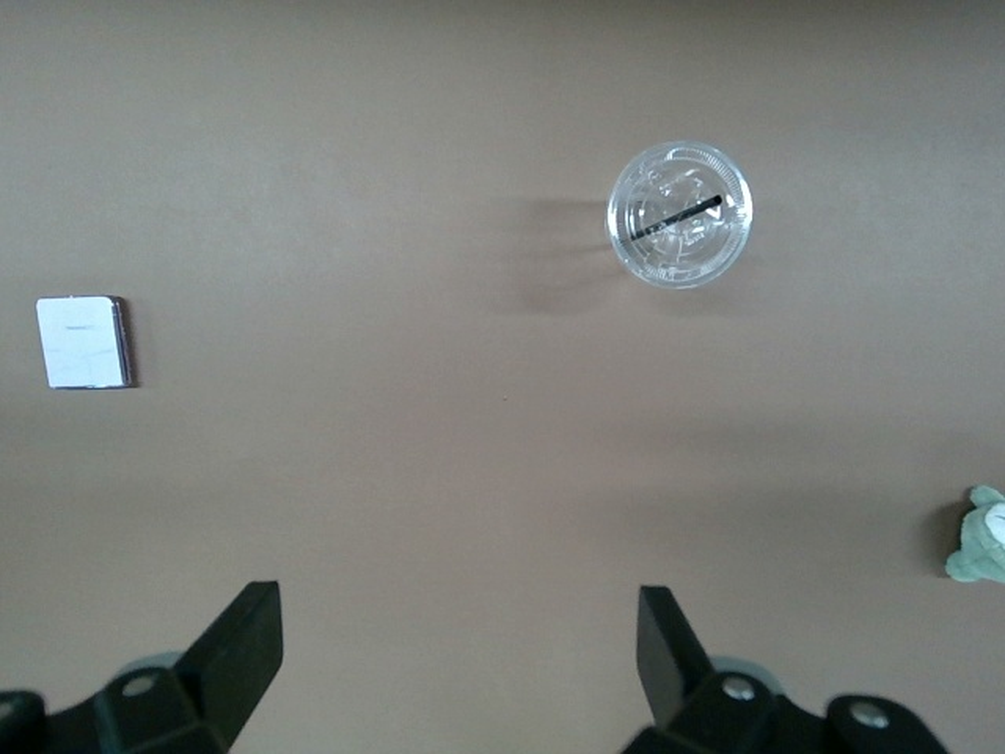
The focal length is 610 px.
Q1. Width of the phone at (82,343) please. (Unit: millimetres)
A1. Looks like 79 mm.

